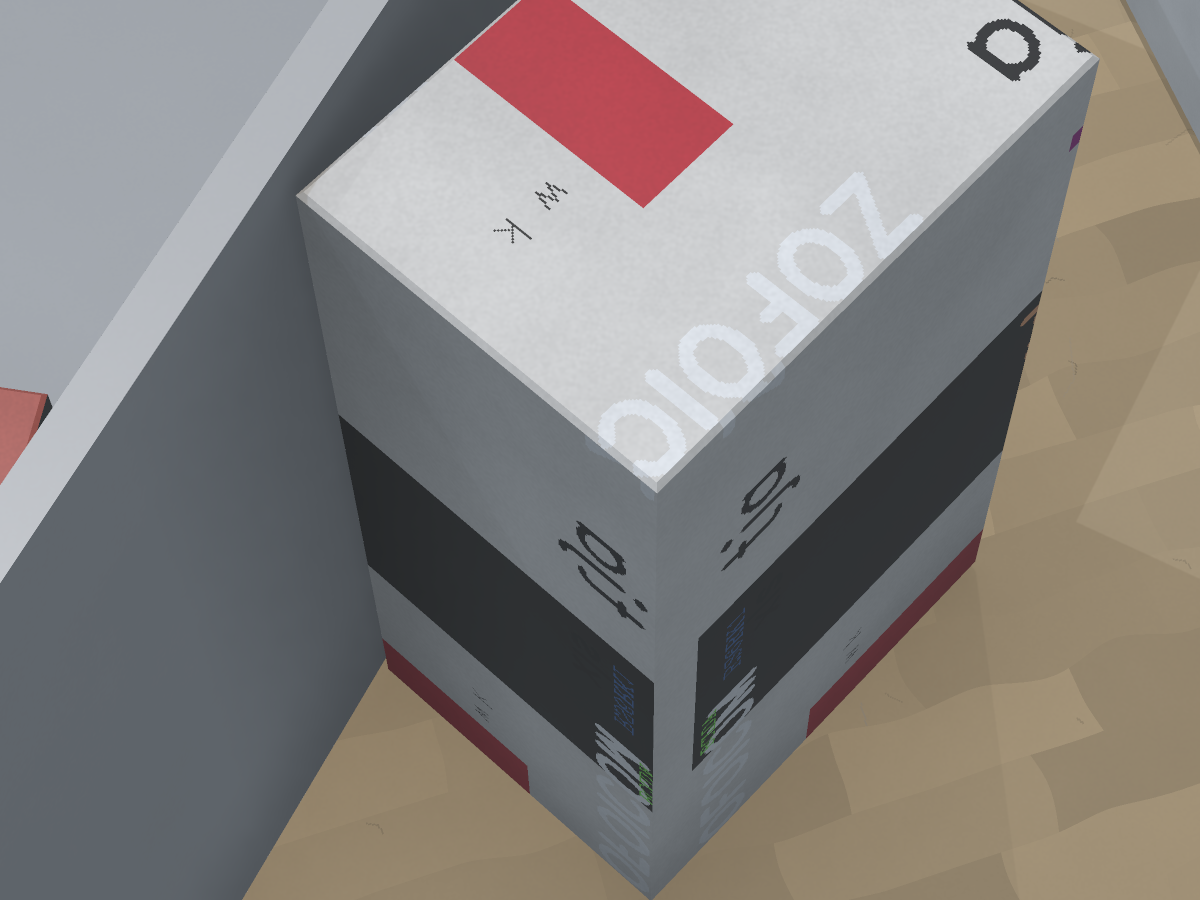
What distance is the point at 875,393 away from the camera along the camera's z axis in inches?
16.35

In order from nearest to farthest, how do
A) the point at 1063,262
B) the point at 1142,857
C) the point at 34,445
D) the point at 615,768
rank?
the point at 34,445, the point at 615,768, the point at 1142,857, the point at 1063,262

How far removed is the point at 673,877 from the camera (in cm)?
51.4

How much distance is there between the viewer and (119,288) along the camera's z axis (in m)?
0.57

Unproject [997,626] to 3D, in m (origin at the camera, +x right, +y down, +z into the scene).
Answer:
(0.073, 0.032, 0.536)

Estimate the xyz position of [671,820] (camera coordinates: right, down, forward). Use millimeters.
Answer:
(12, 61, 485)

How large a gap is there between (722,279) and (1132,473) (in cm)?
19.1

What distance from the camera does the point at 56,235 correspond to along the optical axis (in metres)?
0.57

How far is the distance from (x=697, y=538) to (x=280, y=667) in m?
0.11

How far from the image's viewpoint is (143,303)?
0.37m

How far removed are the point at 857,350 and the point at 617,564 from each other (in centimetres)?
4.3

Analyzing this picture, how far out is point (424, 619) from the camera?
0.49m

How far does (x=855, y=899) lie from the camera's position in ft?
1.68

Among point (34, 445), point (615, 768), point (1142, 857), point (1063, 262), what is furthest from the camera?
point (1063, 262)

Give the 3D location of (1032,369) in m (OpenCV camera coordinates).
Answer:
(0.082, -0.015, 0.560)

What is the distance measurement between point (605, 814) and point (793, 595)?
0.06 metres

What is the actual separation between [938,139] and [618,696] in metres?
0.10

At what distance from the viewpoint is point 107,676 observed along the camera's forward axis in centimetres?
40.3

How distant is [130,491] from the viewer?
382 millimetres

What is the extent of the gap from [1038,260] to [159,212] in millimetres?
204

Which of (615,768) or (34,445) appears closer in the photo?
(34,445)

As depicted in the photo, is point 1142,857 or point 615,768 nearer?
point 615,768
